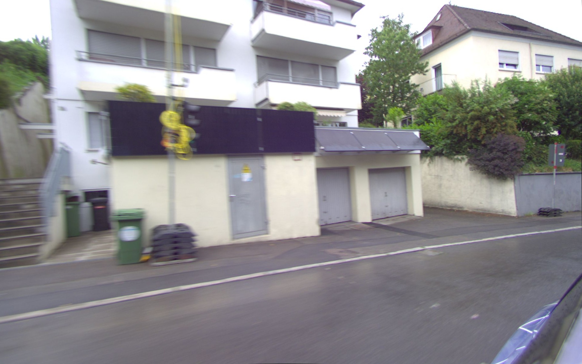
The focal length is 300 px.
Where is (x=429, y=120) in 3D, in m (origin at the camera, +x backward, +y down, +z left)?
(-17.69, -3.26, -8.38)

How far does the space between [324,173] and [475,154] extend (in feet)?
26.1

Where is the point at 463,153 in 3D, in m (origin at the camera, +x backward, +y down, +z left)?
(-14.75, -1.16, -8.62)

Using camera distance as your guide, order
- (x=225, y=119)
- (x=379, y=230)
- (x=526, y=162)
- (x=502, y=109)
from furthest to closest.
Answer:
(x=502, y=109) > (x=526, y=162) > (x=379, y=230) > (x=225, y=119)

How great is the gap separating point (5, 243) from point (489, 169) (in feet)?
54.6

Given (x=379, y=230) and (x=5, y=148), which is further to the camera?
(x=5, y=148)

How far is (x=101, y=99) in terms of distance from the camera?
10409 millimetres

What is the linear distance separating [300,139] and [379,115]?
14330 millimetres

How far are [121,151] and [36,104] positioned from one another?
1479 centimetres

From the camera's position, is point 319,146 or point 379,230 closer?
point 379,230

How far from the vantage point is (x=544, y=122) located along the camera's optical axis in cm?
1409

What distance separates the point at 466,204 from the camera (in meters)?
14.6

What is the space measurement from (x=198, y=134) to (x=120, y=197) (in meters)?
2.13

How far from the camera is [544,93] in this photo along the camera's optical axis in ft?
45.4

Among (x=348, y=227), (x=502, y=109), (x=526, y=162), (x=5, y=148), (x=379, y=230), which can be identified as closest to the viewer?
(x=379, y=230)

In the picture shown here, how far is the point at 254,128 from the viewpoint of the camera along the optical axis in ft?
25.5

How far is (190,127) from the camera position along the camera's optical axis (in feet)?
21.1

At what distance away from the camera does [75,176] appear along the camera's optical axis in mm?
10174

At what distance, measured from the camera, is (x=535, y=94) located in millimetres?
14194

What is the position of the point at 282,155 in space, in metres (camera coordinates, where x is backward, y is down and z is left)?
(-8.35, -0.62, 0.14)

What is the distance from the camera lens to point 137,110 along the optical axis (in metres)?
6.55

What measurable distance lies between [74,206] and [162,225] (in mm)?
4326
